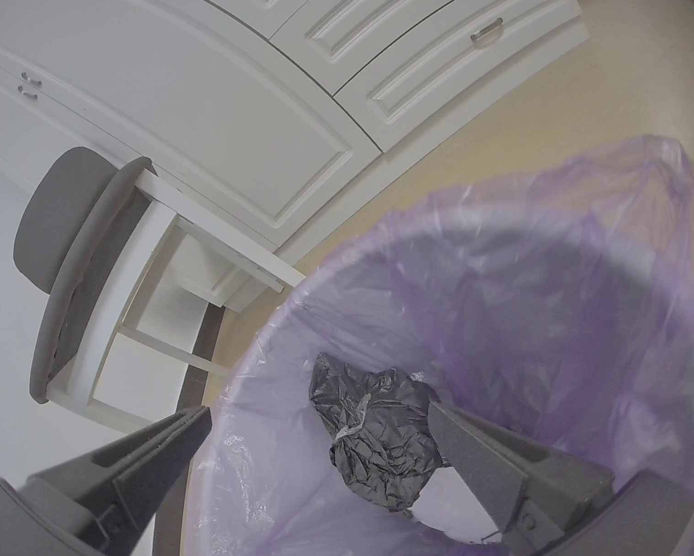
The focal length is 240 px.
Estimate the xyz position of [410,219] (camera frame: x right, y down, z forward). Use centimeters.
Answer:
(2.8, -2.5, 10.2)

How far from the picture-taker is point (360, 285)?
0.410ft

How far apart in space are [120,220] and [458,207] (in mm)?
339

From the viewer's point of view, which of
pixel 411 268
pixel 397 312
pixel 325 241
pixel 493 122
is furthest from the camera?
pixel 325 241

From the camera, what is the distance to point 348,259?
123 millimetres

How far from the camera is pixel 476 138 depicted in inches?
18.73

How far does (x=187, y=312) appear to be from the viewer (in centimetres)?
92.0

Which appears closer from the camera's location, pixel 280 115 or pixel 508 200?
pixel 508 200

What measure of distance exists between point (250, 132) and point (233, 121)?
48mm

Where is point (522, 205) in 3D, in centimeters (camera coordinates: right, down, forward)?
(6.0, -2.5, 6.9)

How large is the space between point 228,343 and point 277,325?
871 mm

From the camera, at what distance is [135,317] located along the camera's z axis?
45.0 centimetres

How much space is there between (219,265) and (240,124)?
45.8cm

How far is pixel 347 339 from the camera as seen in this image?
0.149 meters

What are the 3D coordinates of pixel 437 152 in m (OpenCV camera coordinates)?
(0.235, -0.316, 0.552)

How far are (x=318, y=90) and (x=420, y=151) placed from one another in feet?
0.963

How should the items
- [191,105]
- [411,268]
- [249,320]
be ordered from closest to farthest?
1. [411,268]
2. [191,105]
3. [249,320]

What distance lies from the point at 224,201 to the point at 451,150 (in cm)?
60.0

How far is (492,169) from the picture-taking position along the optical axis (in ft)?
1.324

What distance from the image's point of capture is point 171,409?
64.5 cm

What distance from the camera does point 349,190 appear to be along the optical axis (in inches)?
24.79

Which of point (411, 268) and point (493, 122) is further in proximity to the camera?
point (493, 122)
